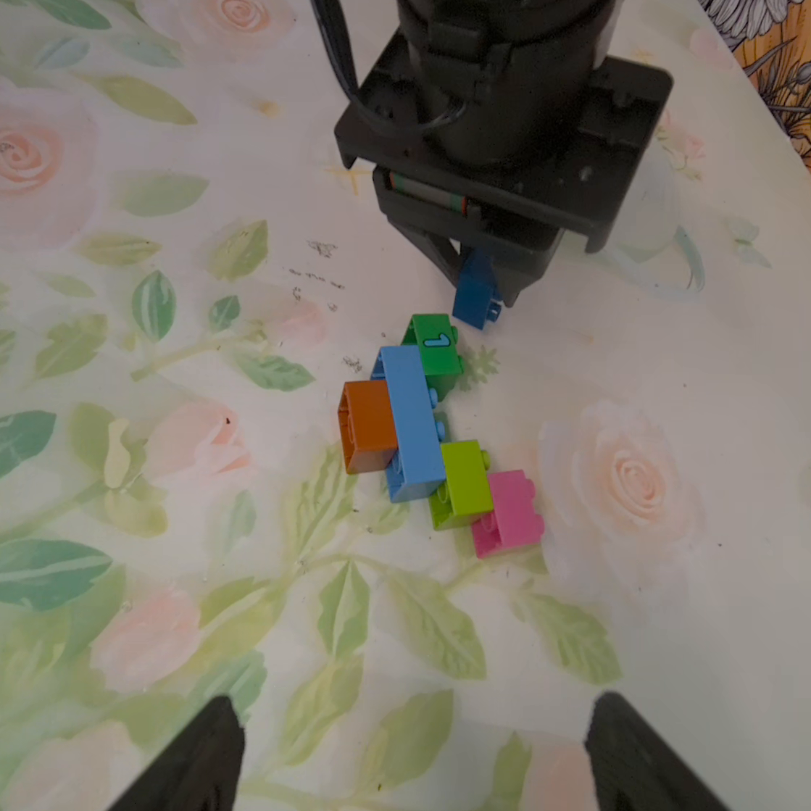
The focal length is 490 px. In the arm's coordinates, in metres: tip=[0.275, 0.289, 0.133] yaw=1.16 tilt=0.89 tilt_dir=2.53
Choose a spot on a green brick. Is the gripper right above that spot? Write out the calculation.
Green brick: at (459, 503)
Going straight down, the gripper lands at: (347, 680)
Gap right in the image ≈ 0.041 m
Gap up in the image ≈ 0.067 m
Image right, in the arm's axes = (cos(yaw), sin(yaw)) = (cos(1.16), sin(1.16)) = (0.399, 0.917)
Image up, in the arm's axes = (-sin(yaw), cos(yaw)) = (-0.917, 0.399)
Move = gap right × image right + gap up × image up = 0.041 × (0.399, 0.917) + 0.067 × (-0.917, 0.399) = (-0.045, 0.064) m
Target = tip + move = (0.275, 0.289) + (-0.045, 0.064) = (0.230, 0.353) m
Length of the move = √((-0.045)² + 0.064²) = 0.078 m
Lined up (within 0.02 m)? 0.078 ≥ 0.02, so no
